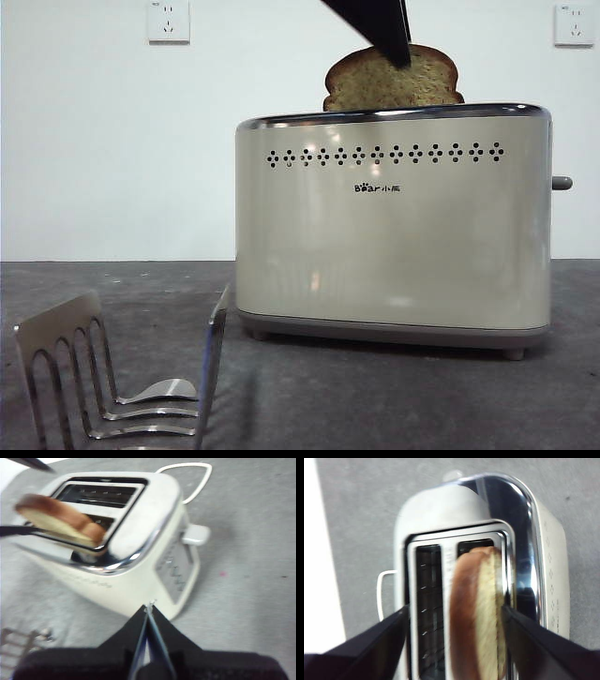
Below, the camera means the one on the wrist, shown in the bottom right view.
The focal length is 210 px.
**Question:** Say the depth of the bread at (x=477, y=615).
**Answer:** 0.151 m

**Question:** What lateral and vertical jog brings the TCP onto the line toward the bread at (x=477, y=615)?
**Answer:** right by 0.016 m, then down by 0.012 m

